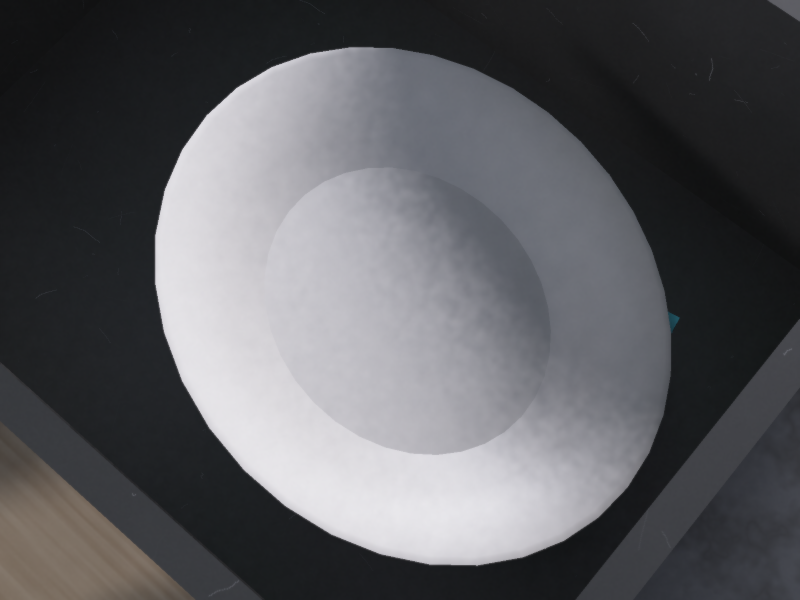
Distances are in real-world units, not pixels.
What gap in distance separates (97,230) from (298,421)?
0.679 feet

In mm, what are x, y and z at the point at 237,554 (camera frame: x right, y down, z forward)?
(-72, 112, 581)

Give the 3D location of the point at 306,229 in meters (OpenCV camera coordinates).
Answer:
(-0.037, -0.028, 0.516)

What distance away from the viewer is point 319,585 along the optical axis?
57.5 cm

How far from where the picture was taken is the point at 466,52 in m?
0.66

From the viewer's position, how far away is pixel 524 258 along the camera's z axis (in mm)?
550

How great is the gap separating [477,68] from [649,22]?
13.4 centimetres

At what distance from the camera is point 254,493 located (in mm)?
590

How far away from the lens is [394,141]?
54.3 cm

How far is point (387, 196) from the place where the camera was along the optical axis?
0.54 meters

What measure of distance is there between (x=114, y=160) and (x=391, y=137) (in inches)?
6.78

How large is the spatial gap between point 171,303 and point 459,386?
0.394ft

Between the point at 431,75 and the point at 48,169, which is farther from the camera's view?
the point at 48,169

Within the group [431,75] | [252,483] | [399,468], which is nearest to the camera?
[399,468]

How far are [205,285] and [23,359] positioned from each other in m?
0.18

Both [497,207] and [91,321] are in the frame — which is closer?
[497,207]

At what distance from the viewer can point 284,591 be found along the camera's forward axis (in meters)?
0.57

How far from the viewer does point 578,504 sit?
496mm

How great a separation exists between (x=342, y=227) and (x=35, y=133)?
0.21m

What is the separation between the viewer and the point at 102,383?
2.001 feet

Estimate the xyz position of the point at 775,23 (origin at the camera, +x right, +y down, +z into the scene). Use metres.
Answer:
(0.137, -0.101, 0.480)

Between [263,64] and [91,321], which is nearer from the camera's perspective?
[91,321]

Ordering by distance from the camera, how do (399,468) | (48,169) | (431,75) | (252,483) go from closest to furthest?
(399,468) < (431,75) < (252,483) < (48,169)
